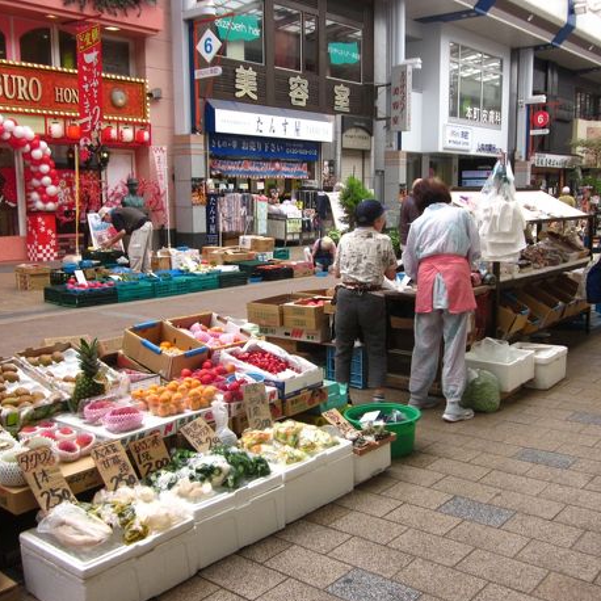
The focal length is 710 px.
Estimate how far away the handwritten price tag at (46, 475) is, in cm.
347.1
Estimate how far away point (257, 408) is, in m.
4.609
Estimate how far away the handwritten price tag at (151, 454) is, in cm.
401.2
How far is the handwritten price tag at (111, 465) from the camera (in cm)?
371.1
